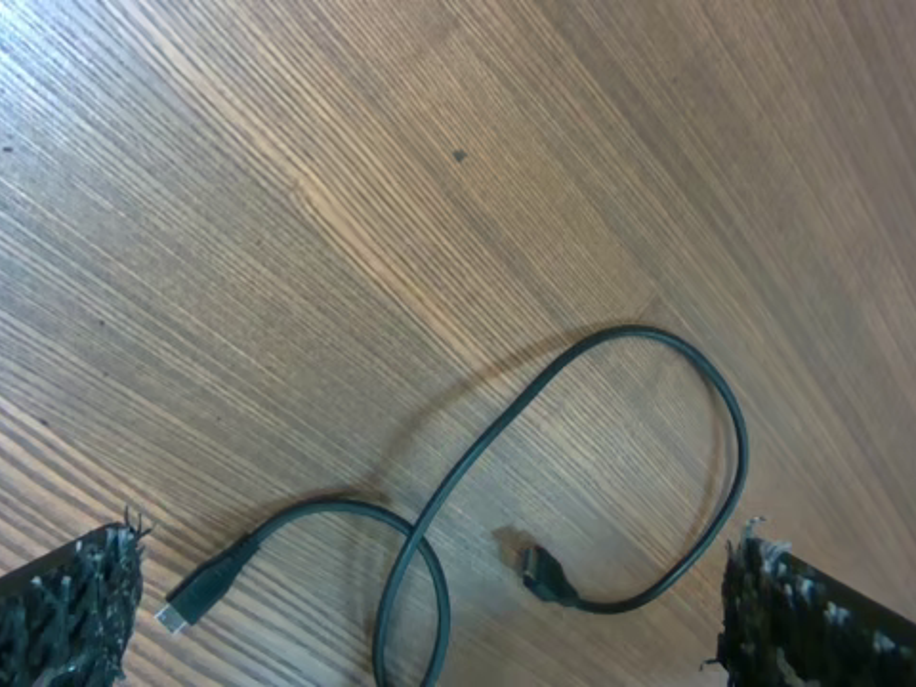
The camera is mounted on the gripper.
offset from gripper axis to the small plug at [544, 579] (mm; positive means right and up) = +54, -182
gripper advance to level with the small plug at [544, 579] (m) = 0.168
